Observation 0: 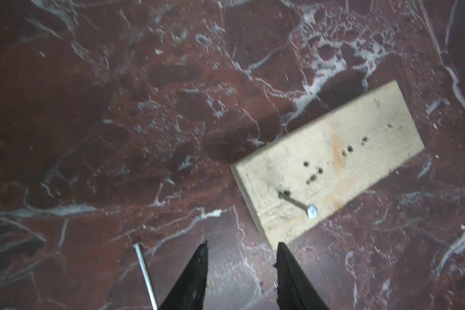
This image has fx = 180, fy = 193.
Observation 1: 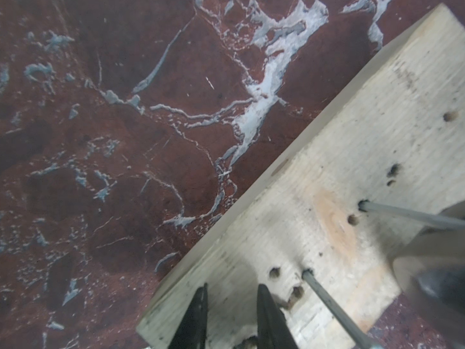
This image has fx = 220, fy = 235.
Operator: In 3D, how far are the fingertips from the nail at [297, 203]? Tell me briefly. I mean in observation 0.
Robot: Distance from the fingertips to the nail at [297, 203]: 5.9 cm.
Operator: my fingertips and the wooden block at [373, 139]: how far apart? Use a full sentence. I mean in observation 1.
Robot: The wooden block at [373, 139] is located 9.2 cm from the end effector's fingertips.
